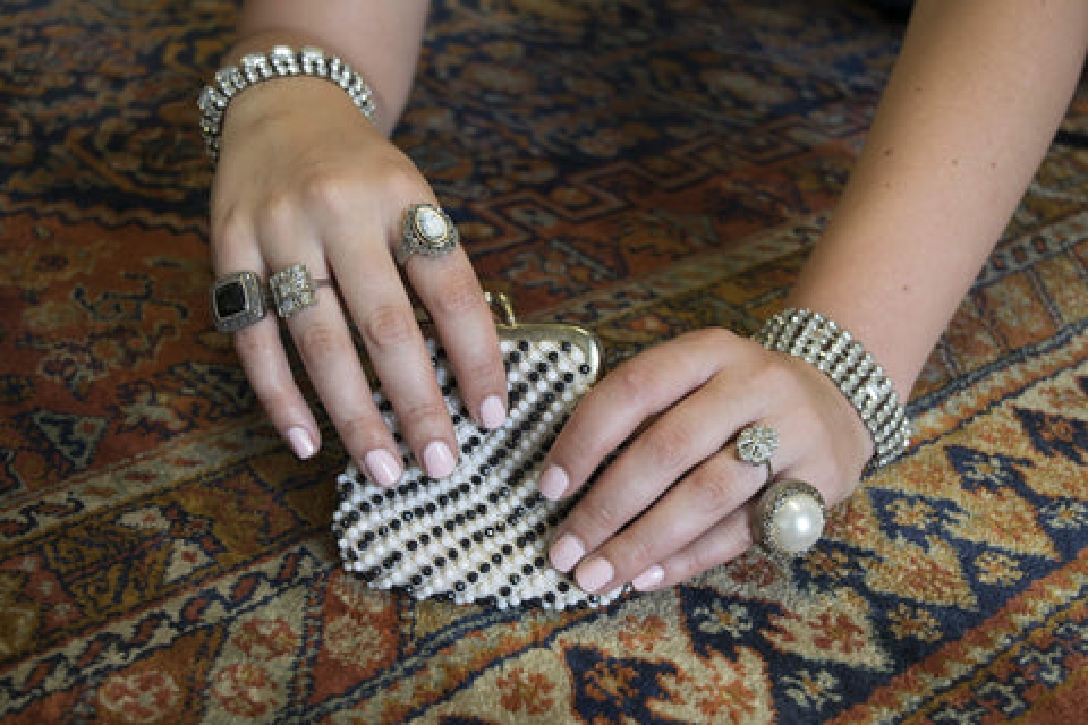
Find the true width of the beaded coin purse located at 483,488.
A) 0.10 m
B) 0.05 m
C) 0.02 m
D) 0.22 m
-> A
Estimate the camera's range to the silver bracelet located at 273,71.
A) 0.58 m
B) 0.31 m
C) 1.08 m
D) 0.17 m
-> A
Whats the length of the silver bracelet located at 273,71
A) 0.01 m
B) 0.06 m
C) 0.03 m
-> B
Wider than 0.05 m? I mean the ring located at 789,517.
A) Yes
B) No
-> B
